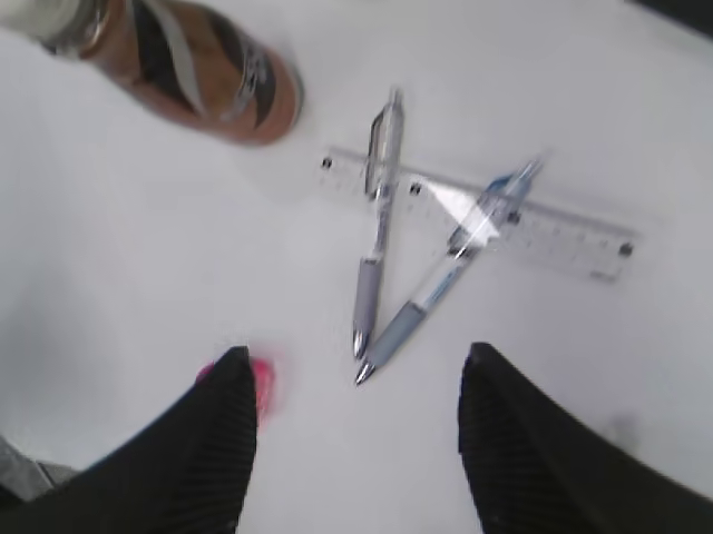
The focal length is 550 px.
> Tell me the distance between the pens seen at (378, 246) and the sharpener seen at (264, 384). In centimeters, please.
Roughly 10.1 cm.
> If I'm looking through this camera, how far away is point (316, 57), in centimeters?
That's 30.5 cm.
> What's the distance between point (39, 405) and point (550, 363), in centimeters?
32.6 cm or so.
